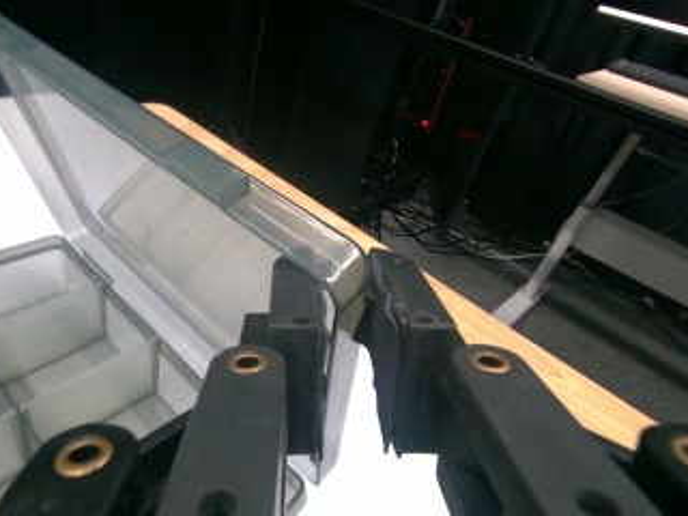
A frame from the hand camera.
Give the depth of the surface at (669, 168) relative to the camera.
About 151.1 cm.
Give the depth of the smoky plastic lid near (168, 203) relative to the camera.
About 15.1 cm.
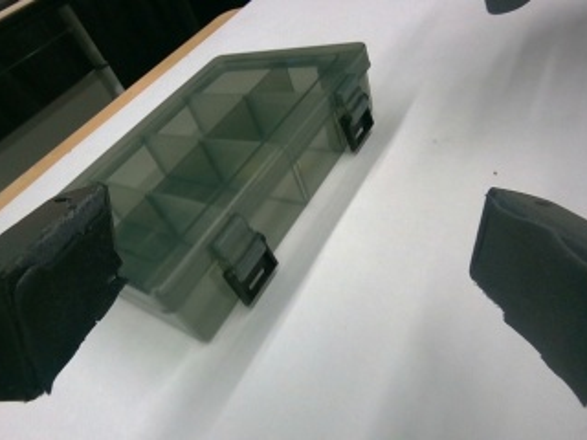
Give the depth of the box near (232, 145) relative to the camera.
About 22.5 cm.
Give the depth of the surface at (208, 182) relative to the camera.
About 24.8 cm.
